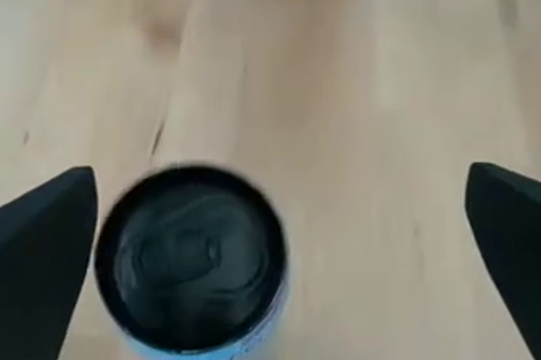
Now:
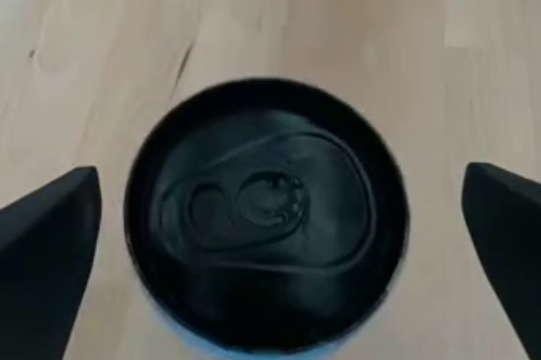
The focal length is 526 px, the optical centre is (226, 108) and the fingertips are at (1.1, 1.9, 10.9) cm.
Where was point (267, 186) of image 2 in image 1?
[192, 239]
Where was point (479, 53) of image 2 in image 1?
[406, 113]
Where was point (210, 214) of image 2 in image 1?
[153, 260]
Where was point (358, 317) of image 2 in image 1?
[253, 321]
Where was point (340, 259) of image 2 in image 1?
[243, 286]
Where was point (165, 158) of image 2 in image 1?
[122, 225]
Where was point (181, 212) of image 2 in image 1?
[134, 261]
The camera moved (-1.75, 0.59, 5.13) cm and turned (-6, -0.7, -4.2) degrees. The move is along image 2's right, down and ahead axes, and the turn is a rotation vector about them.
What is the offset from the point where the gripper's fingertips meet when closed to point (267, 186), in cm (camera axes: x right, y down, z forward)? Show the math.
In image 1: (192, 239)
Lens distortion: small
Corrected for the turn = (192, 239) rotated by (6, 0.7, 4.2) degrees = (192, 179)
Parallax in x = 192 - 267 = -75 px
Pixels from centre = 192 - 226 = -34 px
Depth = (focal length × move right - pixels from centre × move ahead) / parallax = (526 × (-1.75) - (-34) × 5.13) / (-75) = (-920.5 - (-174.42)) / (-75) = -746.08 / (-75) = 9.9 cm
Right of the camera = (x - centre x) × depth / focal length = (267 - 226) × 9.9 / 526 = 0.8 cm
Down from the camera = (y - centre y) × depth / focal length = (186 - 108) × 9.9 / 526 = 1.5 cm
From the fingertips = (right, down, depth) - fingertips = (0.8, 1.5, 9.9) - (1.1, 1.9, 10.9) = (-0.3, -0.4, -1.0) cm
Is that point where the fingertips would close? yes
